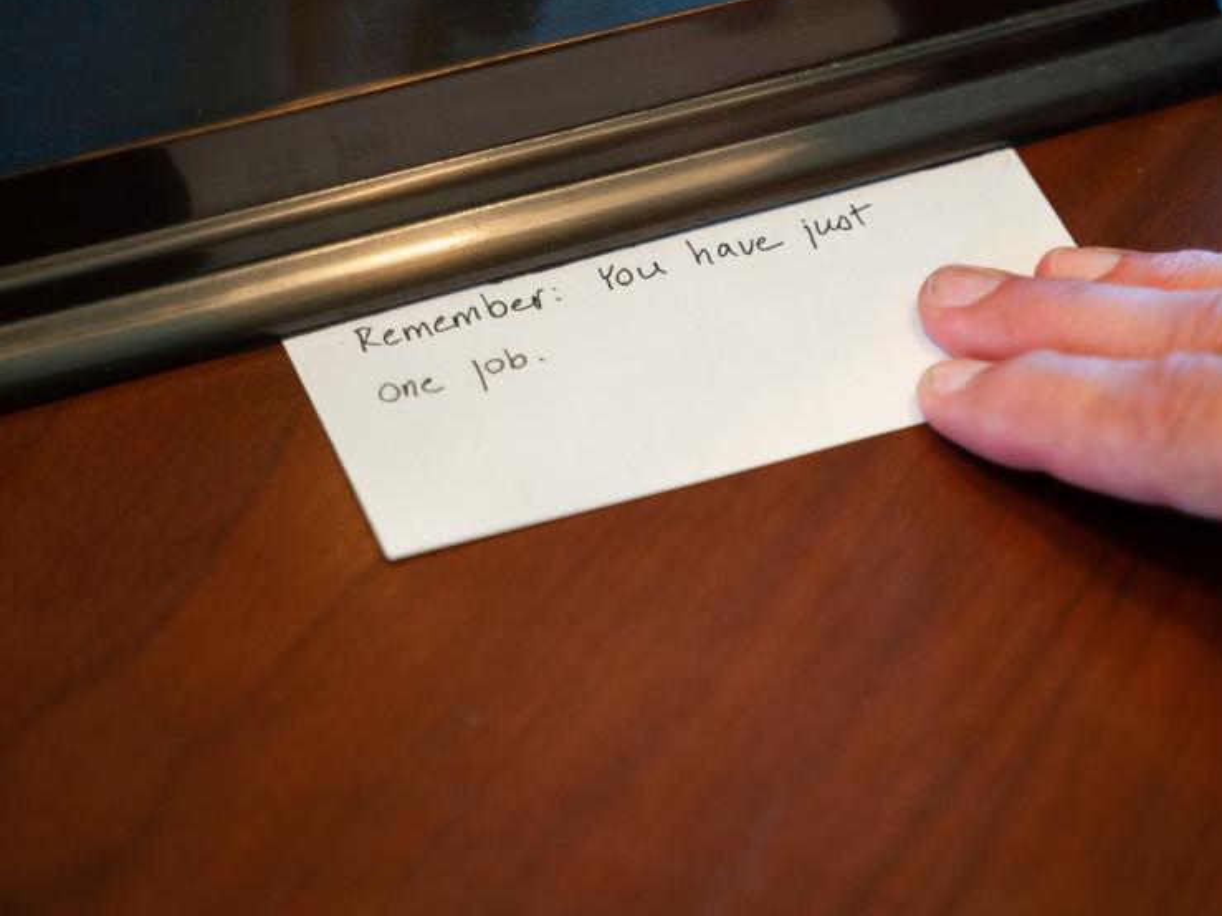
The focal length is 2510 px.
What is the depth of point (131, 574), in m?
0.381
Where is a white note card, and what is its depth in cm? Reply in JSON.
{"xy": [657, 356], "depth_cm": 41.2}
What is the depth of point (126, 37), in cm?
40.3
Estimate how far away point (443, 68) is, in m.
0.405
